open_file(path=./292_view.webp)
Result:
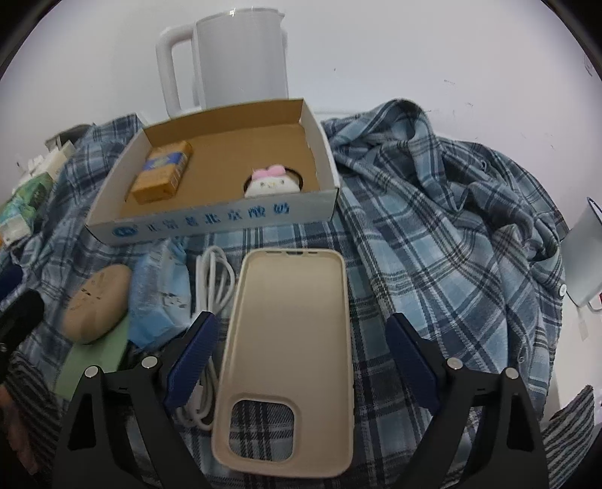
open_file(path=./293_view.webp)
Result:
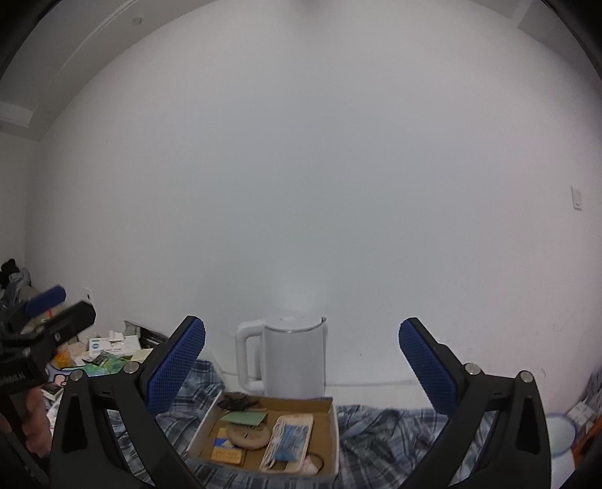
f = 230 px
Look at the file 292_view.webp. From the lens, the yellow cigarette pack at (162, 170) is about 8.3 in away.
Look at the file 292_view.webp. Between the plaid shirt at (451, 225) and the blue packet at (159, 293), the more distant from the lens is the plaid shirt.
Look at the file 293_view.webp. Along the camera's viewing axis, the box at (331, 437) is 12.7 in out.
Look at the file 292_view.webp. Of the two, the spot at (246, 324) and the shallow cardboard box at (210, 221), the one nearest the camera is the spot at (246, 324).
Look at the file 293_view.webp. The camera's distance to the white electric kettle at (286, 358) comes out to 17.0 in.
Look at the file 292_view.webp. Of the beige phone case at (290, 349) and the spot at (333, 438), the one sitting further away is the beige phone case at (290, 349).
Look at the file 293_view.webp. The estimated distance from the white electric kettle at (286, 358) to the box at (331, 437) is 7.4 in.
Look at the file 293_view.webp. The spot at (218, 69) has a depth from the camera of 22.5 in.
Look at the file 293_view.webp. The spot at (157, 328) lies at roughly 24.9 in from the camera.
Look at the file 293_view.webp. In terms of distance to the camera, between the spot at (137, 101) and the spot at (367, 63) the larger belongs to the spot at (137, 101).
